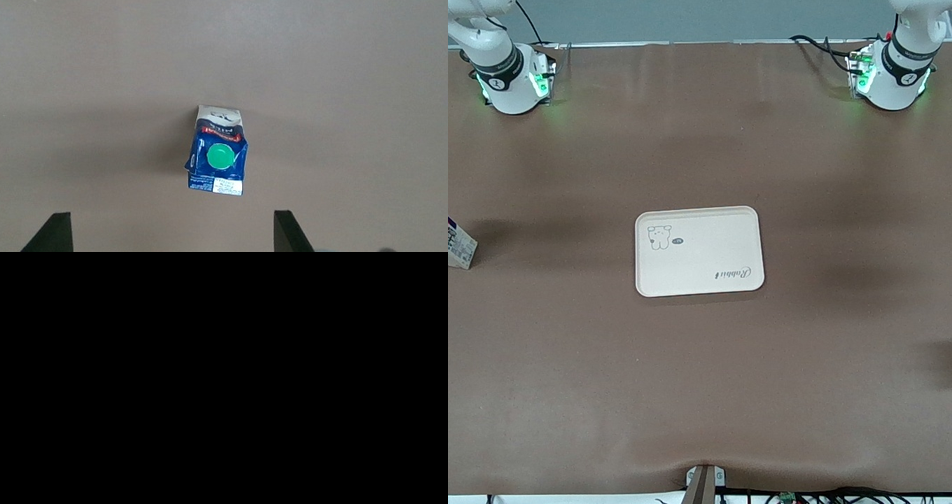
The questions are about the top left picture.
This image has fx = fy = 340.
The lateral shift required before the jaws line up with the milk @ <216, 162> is 40 mm right.
